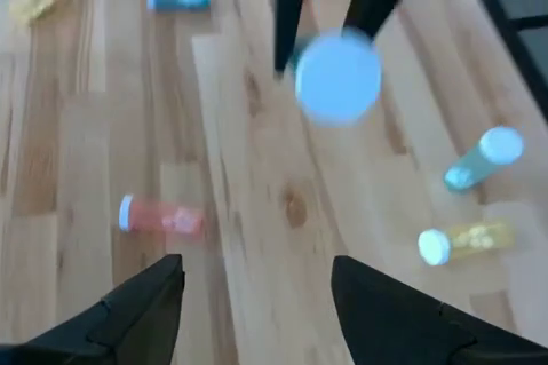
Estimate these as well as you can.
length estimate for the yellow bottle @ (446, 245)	3.0 inches.
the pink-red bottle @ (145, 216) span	2.6 inches.
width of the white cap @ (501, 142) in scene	1.1 inches.
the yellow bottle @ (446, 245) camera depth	10.8 inches.
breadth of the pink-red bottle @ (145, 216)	0.9 inches.
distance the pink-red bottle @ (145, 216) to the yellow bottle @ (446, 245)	9.1 inches.
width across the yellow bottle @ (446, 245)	0.9 inches.
